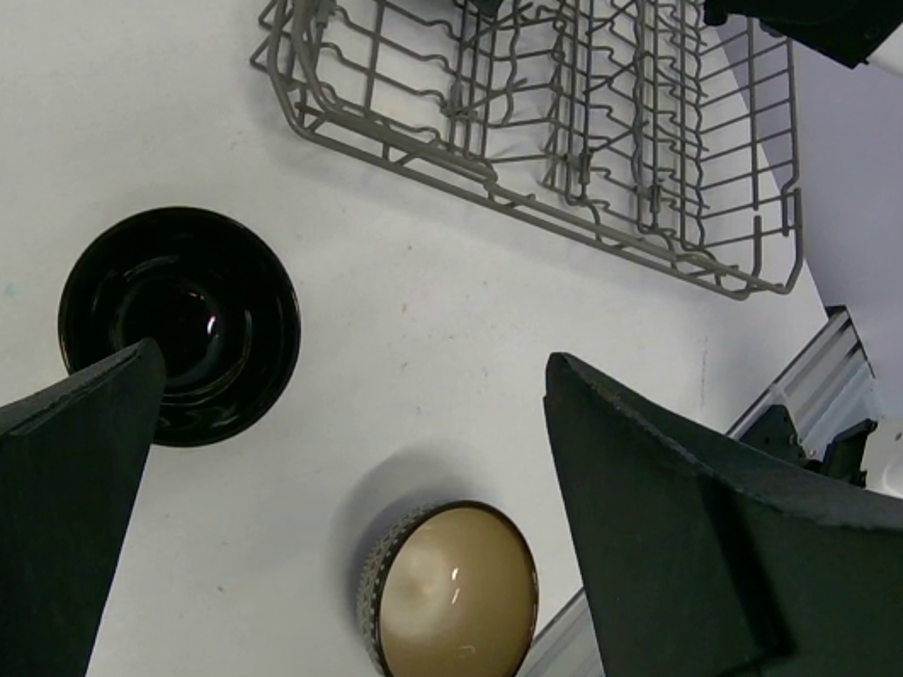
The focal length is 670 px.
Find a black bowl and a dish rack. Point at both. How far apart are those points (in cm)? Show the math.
Black bowl: at (179, 276), depth ≈ 34.8 cm
Dish rack: at (590, 114), depth ≈ 56.3 cm
Difference in the image plane ≈ 31.7 cm
Depth difference = 56.3 - 34.8 = 21.5 cm
Distance = sqrt(difference in the image plane^2 + depth difference^2) = sqrt(31.7^2 + 21.5^2) = 38.3 cm
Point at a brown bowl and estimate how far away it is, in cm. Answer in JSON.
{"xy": [446, 591], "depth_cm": 41.4}
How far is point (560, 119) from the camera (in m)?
0.544
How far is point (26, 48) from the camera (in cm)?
34.7
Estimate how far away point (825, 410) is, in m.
0.693
